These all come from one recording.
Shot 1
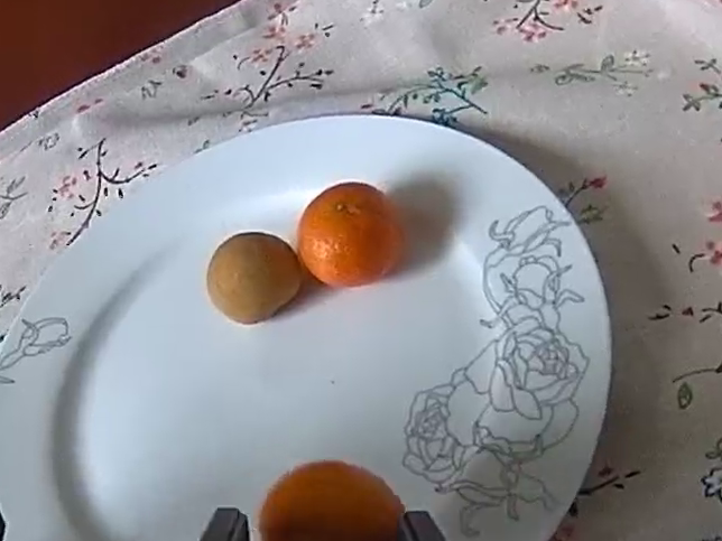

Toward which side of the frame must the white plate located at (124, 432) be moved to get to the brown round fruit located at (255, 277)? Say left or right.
Right
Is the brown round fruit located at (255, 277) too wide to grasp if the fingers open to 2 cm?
Yep
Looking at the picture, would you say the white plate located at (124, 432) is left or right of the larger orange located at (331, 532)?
Left
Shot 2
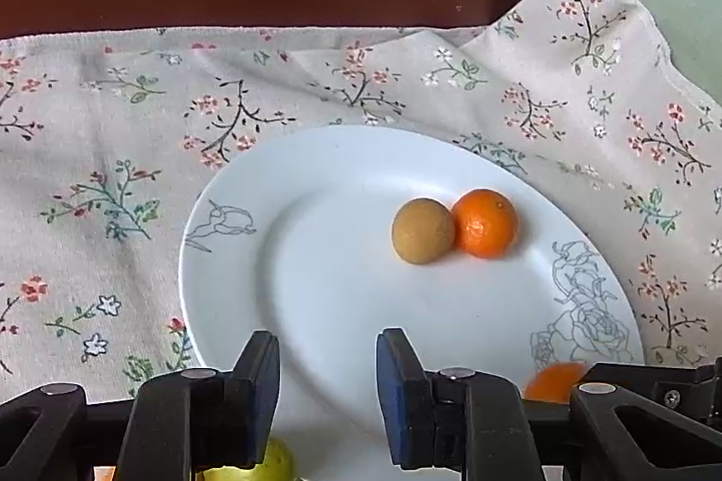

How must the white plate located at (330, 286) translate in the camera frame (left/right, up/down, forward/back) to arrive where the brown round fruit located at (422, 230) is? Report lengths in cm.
Right: 3.9 cm, up: 2.2 cm, forward: 1.3 cm
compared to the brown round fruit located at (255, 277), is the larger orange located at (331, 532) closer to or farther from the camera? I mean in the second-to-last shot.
Closer
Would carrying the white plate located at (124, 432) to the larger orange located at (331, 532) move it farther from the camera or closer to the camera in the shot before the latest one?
Closer
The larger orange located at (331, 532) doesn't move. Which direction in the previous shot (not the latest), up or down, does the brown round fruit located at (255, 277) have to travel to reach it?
Down
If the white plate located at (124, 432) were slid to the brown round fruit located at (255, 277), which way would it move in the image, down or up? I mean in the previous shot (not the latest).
Up
